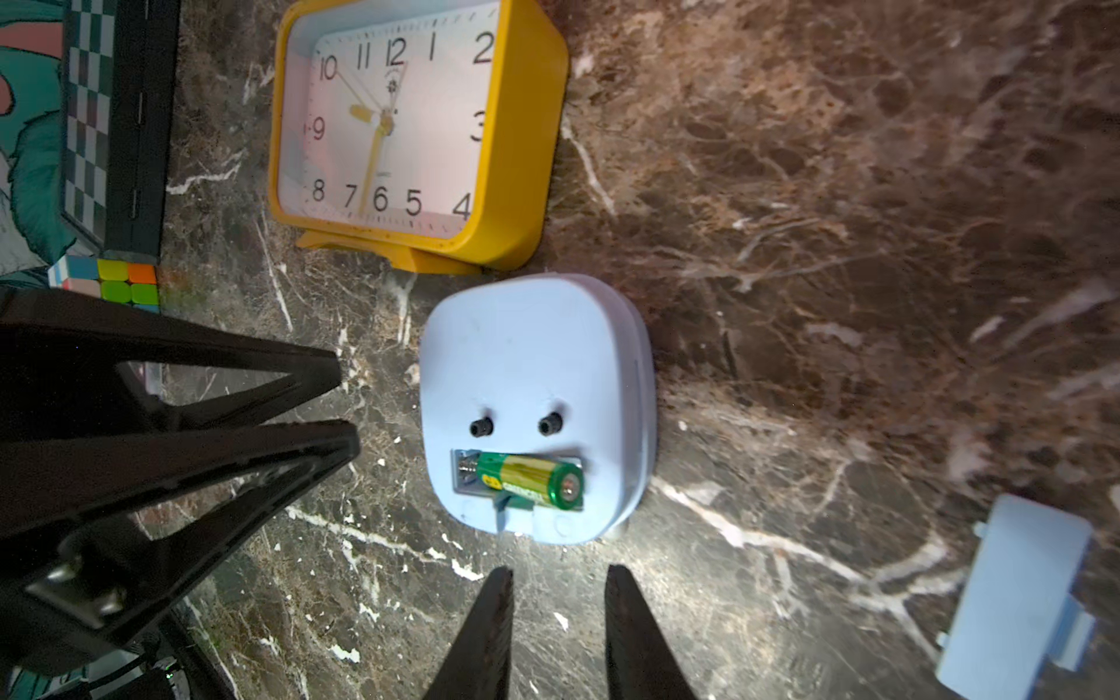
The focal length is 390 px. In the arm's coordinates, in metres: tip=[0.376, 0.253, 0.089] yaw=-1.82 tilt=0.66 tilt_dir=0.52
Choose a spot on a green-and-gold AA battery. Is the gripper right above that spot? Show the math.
Green-and-gold AA battery: pixel (538, 479)
Going straight down, the gripper lands at: (610, 527)
Offset right in the image: about -0.022 m
Offset up in the image: about 0.014 m
Image right, in the arm's axes = (cos(yaw), sin(yaw)) = (cos(-1.82), sin(-1.82)) = (-0.247, -0.969)
Image up, in the arm's axes = (-sin(yaw), cos(yaw)) = (0.969, -0.247)
Move = offset right * image right + offset up * image up = -0.022 * (-0.247, -0.969) + 0.014 * (0.969, -0.247) = (0.019, 0.018) m
New position = tip + move = (0.376, 0.253) + (0.019, 0.018) = (0.395, 0.271) m
Distance to move = sqrt(0.019^2 + 0.018^2) = 0.026 m
Lined up (within 0.02 m)? 0.026 >= 0.02, so no
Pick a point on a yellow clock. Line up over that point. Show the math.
Yellow clock: pixel (417, 103)
Going straight down, the gripper lands at: (610, 527)
Offset right in the image: about -0.091 m
Offset up in the image: about 0.153 m
Image right, in the arm's axes = (cos(yaw), sin(yaw)) = (cos(-1.82), sin(-1.82)) = (-0.247, -0.969)
Image up, in the arm's axes = (-sin(yaw), cos(yaw)) = (0.969, -0.247)
Move = offset right * image right + offset up * image up = -0.091 * (-0.247, -0.969) + 0.153 * (0.969, -0.247) = (0.171, 0.050) m
New position = tip + move = (0.376, 0.253) + (0.171, 0.050) = (0.547, 0.303) m
Distance to move = sqrt(0.171^2 + 0.050^2) = 0.178 m
Lined up before moving (within 0.02 m)? 0.178 >= 0.02, so no
